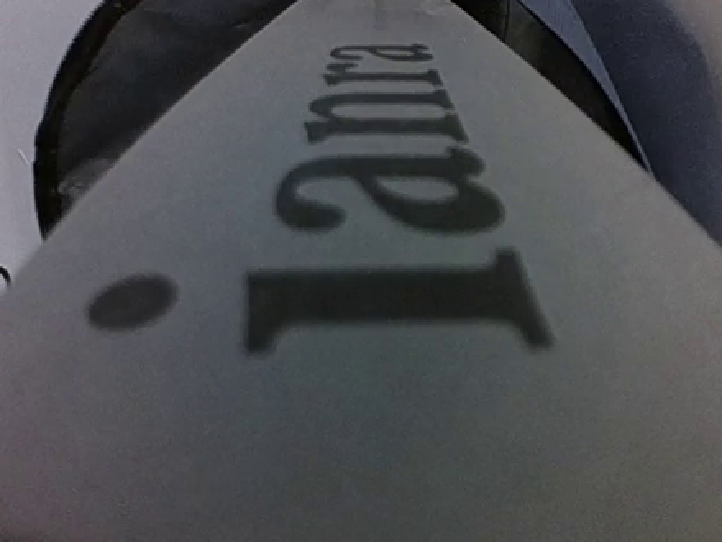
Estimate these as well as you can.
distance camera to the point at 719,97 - 19.0cm.
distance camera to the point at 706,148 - 18.8cm.
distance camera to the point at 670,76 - 20.1cm.
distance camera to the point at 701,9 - 18.8cm.
